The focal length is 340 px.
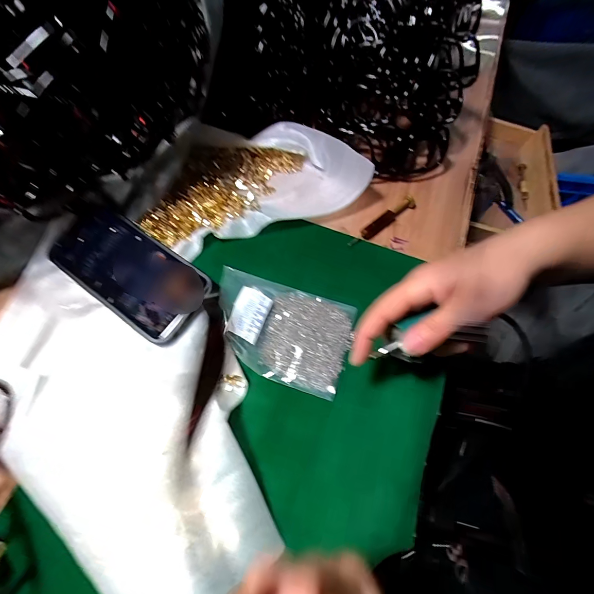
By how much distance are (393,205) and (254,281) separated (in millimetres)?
186

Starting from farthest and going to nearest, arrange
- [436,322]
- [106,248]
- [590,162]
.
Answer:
[590,162] → [106,248] → [436,322]

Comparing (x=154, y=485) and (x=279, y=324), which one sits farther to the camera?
(x=279, y=324)

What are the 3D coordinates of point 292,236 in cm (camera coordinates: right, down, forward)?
(-0.5, -6.8, 37.8)

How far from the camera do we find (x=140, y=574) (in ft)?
0.739

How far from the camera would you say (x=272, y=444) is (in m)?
0.280

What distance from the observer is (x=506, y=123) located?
1.973 feet

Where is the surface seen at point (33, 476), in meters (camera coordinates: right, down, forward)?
(-0.197, 0.134, 0.255)

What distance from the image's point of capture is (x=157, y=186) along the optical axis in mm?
368

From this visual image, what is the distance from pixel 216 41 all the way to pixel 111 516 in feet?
1.384

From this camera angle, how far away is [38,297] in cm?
33.8

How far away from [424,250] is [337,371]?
0.171 m

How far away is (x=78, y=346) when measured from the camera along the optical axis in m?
0.319

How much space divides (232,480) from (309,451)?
2.60 inches

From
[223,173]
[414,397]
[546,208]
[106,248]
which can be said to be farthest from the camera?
[546,208]

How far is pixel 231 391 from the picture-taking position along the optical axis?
0.294m

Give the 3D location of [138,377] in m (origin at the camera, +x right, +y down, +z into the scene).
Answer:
(-0.143, 0.072, 0.306)

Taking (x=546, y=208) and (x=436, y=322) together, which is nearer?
(x=436, y=322)

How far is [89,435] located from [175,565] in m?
0.122

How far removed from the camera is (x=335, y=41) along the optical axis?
0.433 metres

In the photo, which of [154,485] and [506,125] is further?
[506,125]

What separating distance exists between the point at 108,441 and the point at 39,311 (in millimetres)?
152

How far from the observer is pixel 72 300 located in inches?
13.11
